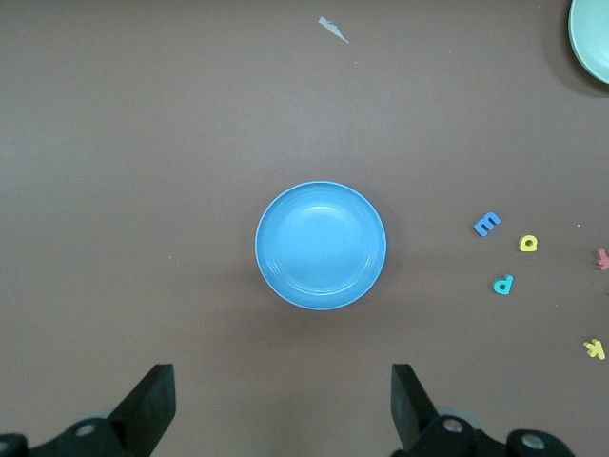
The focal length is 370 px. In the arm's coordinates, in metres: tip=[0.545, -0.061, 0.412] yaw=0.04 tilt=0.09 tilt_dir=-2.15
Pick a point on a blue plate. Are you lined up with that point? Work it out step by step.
Blue plate: pixel (320, 235)
Spot straight below the gripper: (314, 230)
Error right in the picture ≈ 0.008 m
Error up in the picture ≈ -0.009 m
Picture right, in the arm's axes = (cos(yaw), sin(yaw)) = (cos(0.04), sin(0.04)) = (0.999, 0.040)
Picture up, in the arm's axes = (-sin(yaw), cos(yaw)) = (-0.040, 0.999)
Move = error right * picture right + error up * picture up = 0.008 * (0.999, 0.040) + (-0.009) * (-0.040, 0.999) = (0.008, -0.009) m
New position = tip + move = (0.545, -0.061) + (0.008, -0.009) = (0.553, -0.070) m
Length of the move = sqrt(0.008^2 + (-0.009)^2) = 0.012 m
Lined up (within 0.02 m)? 0.012 < 0.02, so yes
